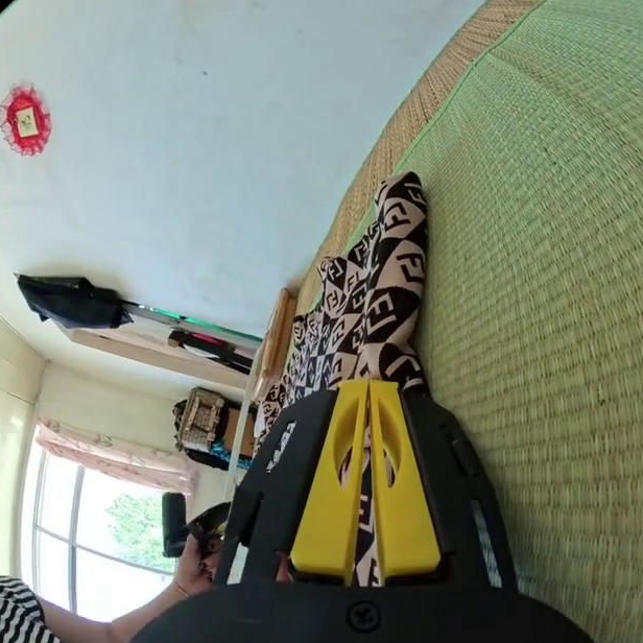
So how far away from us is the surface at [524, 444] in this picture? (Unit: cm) 6.9 centimetres
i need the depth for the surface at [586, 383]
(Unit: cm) 5.7 centimetres
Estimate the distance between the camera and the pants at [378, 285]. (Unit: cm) 17.6 centimetres
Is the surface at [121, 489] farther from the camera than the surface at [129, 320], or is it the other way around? the surface at [121, 489]
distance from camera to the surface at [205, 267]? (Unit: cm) 93.9 centimetres
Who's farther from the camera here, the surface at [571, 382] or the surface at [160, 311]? the surface at [160, 311]
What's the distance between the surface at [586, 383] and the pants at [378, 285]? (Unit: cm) 13.0 centimetres
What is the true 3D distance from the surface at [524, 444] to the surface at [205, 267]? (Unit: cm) 99.9 centimetres
